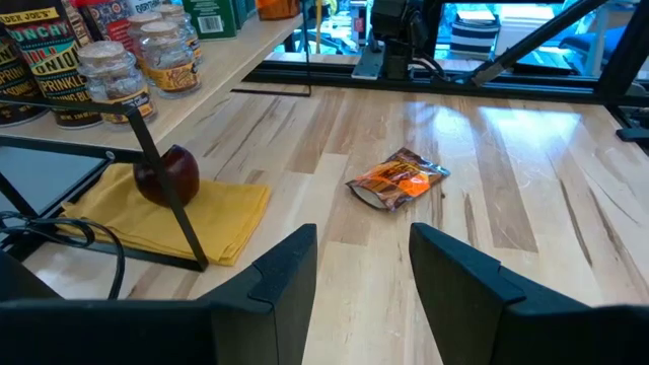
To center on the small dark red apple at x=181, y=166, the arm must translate left.
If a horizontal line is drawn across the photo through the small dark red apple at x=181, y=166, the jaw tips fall below it.
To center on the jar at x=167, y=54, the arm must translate left.
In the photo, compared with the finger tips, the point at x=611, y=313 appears lower.
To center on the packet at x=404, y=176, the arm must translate right.
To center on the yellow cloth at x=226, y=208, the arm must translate left.
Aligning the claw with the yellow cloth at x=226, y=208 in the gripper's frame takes 13.2 centimeters to the left and 10.4 centimeters down.
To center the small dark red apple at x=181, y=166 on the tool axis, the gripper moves 17.5 centimeters to the left and 5.0 centimeters down.
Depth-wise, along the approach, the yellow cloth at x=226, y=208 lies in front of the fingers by 26.5 centimeters.
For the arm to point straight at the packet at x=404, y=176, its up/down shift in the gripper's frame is 7.6 centimeters down.
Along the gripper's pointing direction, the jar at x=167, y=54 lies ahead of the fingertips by 20.8 centimeters.
